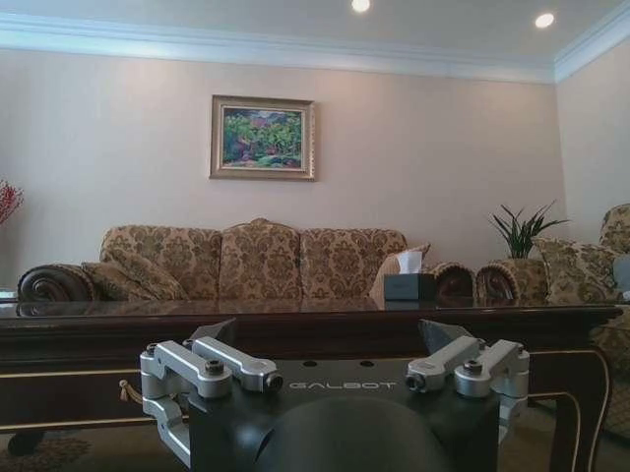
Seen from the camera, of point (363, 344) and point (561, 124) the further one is point (561, 124).
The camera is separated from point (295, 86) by 298 cm.
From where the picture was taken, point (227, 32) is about 290 cm away.
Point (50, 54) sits 275 cm from the camera.
